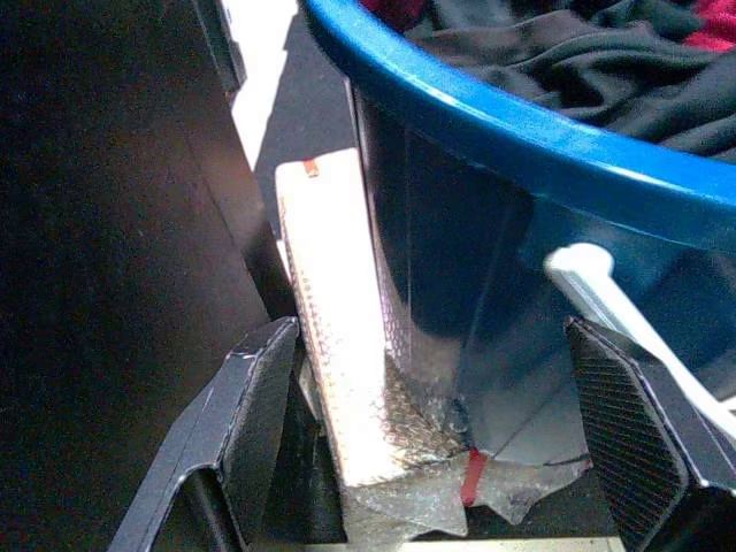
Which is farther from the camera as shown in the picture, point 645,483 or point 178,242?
point 178,242

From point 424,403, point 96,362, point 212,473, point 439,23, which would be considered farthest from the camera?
point 424,403

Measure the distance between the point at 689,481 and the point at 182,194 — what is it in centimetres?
26.2

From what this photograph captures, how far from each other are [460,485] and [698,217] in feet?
1.200

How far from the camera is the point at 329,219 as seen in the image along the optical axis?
1.800 ft

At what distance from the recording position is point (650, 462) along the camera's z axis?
0.241 ft

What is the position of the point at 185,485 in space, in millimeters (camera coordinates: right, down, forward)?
(-26, 30, 67)

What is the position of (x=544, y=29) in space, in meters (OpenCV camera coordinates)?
(0.070, -0.101, 0.191)

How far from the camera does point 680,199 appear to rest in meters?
0.094

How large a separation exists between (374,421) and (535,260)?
0.293 m

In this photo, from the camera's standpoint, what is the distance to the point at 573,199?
105 mm

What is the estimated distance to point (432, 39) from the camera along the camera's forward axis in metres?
0.214

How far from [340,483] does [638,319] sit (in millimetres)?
343

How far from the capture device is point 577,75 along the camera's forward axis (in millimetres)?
175

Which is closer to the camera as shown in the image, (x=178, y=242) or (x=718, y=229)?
(x=718, y=229)

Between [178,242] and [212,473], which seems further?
[178,242]

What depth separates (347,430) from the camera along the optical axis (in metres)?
0.389

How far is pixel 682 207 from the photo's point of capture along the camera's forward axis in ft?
0.310

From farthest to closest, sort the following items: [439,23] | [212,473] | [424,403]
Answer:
[424,403] > [439,23] > [212,473]

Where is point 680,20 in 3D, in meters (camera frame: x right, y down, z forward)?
(0.125, -0.105, 0.192)

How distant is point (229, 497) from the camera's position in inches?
2.83

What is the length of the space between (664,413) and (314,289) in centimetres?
42.4
